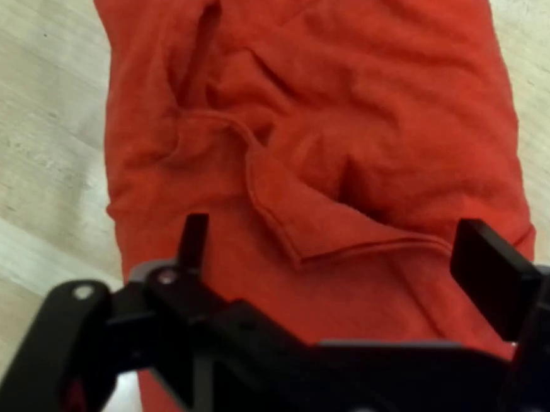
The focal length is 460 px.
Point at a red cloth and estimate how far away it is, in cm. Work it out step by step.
Position in the image: (312, 123)
Endpoints: (106, 156), (516, 156)
Apparent size = 516 - 106 = 410 px
True size ~ 16.8 cm
Depth = focal length * true size / apparent size = 460 * 16.8 / 410 = 18.8 cm
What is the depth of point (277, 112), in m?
0.210
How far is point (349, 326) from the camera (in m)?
0.188
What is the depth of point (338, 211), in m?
0.184
